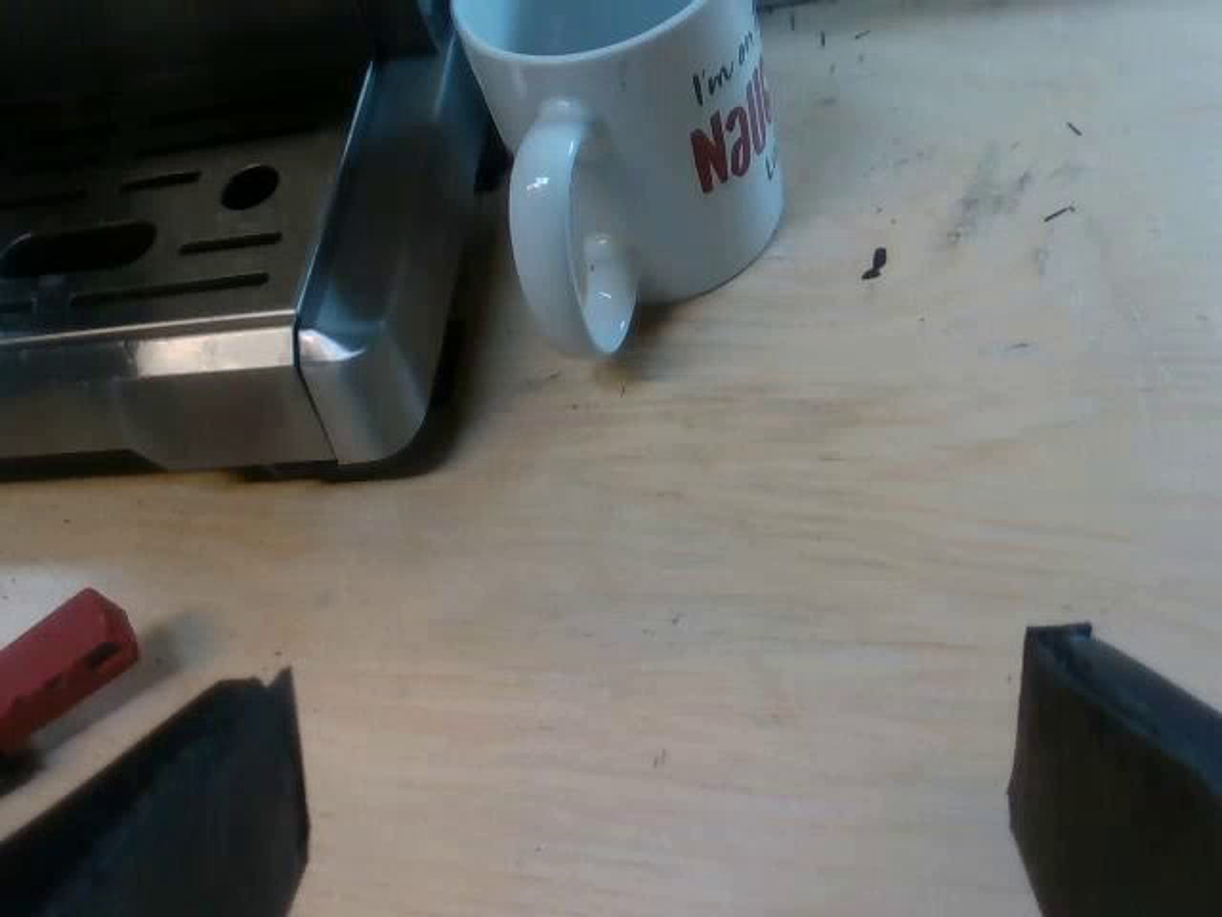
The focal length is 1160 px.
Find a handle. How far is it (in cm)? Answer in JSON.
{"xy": [579, 291], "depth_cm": 31.4}
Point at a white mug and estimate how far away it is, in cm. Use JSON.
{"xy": [631, 106], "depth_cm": 30.0}
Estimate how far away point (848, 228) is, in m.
0.365
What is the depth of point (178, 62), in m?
0.399
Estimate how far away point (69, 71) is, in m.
0.407
